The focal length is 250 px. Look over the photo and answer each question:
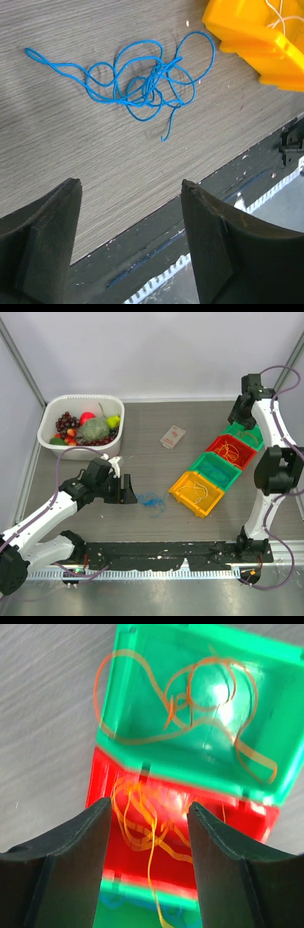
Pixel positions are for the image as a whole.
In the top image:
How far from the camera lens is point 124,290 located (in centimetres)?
31.5

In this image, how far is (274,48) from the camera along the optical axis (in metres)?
0.222

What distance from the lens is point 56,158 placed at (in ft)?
0.707

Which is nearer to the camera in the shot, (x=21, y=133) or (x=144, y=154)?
(x=21, y=133)

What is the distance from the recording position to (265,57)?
246mm

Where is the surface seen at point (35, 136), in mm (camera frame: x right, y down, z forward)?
(-96, -13, 200)

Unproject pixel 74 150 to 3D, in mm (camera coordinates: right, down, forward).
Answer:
(-71, -1, 222)

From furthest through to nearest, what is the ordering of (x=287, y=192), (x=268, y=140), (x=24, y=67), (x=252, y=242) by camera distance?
(x=287, y=192), (x=268, y=140), (x=24, y=67), (x=252, y=242)

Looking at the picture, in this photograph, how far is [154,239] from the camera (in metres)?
0.320

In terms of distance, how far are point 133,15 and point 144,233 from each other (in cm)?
23.8

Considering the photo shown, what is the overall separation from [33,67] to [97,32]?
0.197 ft

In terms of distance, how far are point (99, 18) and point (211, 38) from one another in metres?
0.131

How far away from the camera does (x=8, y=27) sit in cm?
16.7

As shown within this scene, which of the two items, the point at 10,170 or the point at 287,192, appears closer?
the point at 10,170

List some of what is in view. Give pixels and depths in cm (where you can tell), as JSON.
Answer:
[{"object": "blue cable", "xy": [145, 86]}, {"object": "grey wood-grain table", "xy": [2, 133], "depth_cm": 18.5}, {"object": "yellow bin", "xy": [262, 38], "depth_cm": 21.5}]

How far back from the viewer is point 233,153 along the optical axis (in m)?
0.358

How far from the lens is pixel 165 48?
0.244 meters

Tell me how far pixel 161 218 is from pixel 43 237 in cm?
24.5
